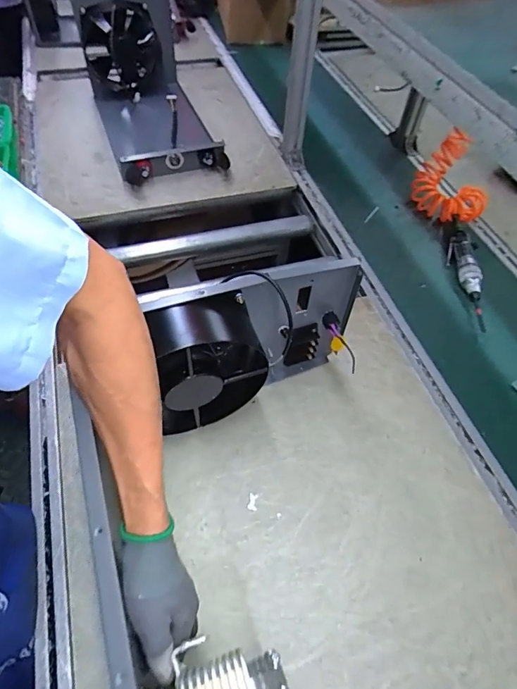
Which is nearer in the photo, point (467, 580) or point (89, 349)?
point (89, 349)

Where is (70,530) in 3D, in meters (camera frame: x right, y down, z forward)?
(-0.258, 0.256, 0.592)

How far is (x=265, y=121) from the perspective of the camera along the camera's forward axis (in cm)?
120.7

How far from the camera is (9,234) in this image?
0.254 metres

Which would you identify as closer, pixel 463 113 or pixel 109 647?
pixel 109 647

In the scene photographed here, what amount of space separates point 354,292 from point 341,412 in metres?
0.209

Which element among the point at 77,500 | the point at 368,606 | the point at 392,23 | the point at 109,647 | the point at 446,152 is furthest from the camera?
the point at 446,152

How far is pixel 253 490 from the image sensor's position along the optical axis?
2.074 ft

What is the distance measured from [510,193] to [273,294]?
0.778m

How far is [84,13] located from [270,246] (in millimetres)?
807

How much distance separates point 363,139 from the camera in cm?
121.7

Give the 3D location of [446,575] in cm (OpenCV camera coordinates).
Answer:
(24.8, 30.5, 56.7)

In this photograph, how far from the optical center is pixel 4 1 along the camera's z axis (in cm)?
139.0

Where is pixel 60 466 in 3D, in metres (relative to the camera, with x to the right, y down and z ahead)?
(-0.296, 0.183, 0.642)

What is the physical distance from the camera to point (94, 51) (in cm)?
118.6

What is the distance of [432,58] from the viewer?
23.06 inches

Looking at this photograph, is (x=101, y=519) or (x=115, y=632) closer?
(x=115, y=632)

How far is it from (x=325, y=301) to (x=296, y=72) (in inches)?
34.25

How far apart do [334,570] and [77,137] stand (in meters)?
1.163

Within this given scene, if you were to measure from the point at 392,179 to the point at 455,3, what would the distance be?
0.480m

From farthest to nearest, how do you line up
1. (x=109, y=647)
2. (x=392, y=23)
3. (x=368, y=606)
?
(x=392, y=23)
(x=368, y=606)
(x=109, y=647)

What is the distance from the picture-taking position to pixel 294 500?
2.052 ft

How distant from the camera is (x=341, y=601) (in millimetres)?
554
